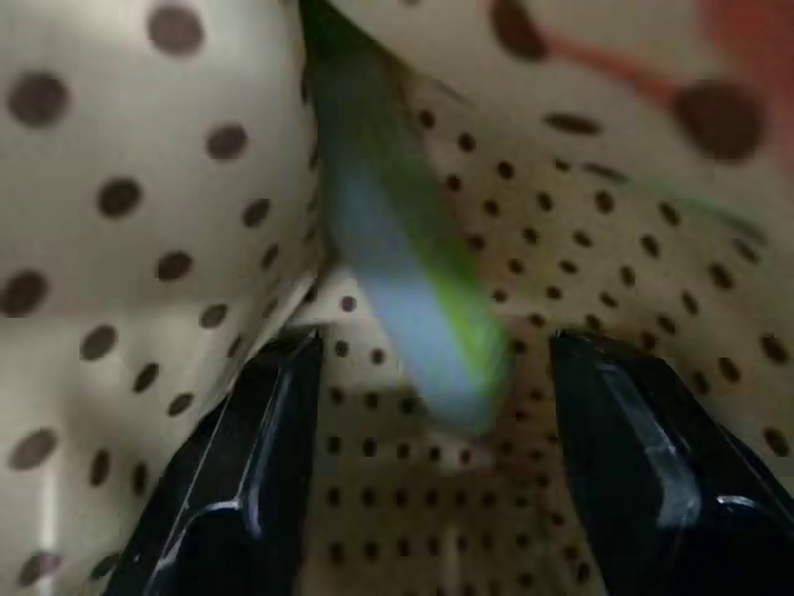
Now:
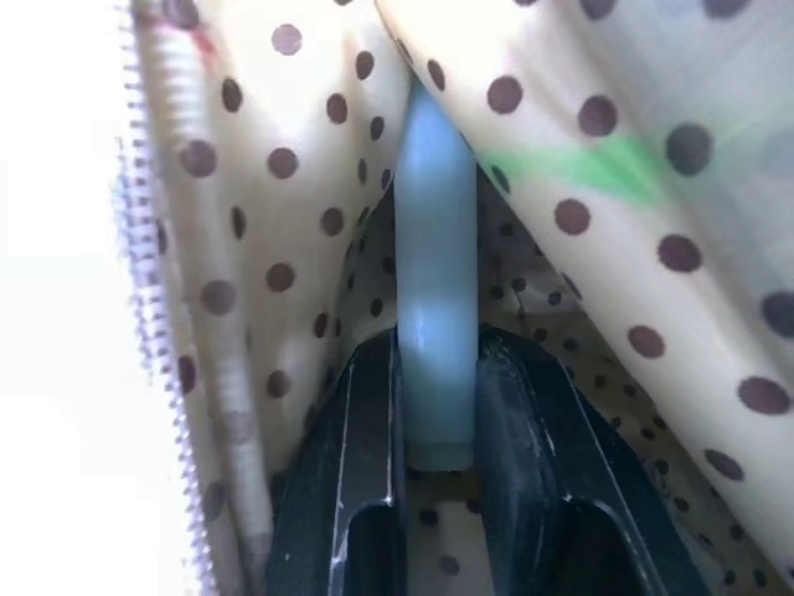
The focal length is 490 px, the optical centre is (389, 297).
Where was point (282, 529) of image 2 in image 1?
on the gripper
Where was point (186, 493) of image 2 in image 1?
out of view
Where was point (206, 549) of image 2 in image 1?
out of view
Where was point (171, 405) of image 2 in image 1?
out of view
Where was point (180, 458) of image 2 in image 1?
out of view
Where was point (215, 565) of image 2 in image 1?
out of view
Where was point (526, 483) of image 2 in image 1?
on the gripper
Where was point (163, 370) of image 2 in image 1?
out of view
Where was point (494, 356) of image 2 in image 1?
on the gripper
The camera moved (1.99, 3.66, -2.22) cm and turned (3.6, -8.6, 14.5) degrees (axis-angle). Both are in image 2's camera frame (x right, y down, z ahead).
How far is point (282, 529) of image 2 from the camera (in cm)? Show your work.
In image 1: it moves with the camera, so can't triangulate
Estimated depth ~ 5.9 cm
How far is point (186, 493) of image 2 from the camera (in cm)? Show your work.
In image 1: out of view, so can't triangulate
Estimated depth ~ 5.8 cm
